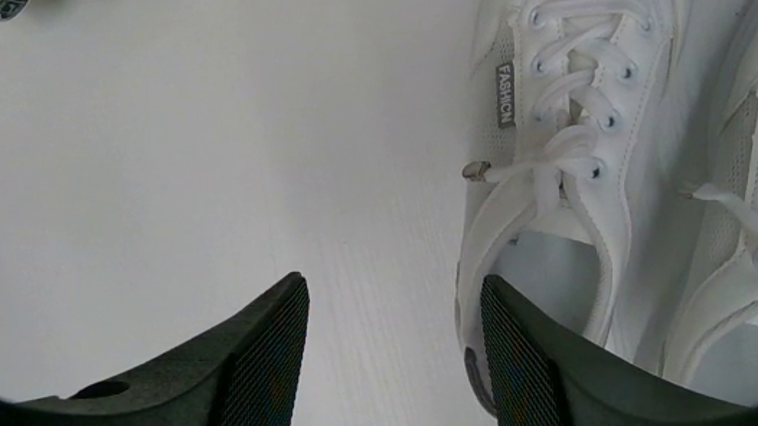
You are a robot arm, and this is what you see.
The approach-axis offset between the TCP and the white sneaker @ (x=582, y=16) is 10.8 centimeters.
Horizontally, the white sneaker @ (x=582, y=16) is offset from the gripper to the right.
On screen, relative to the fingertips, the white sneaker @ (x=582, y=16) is higher.
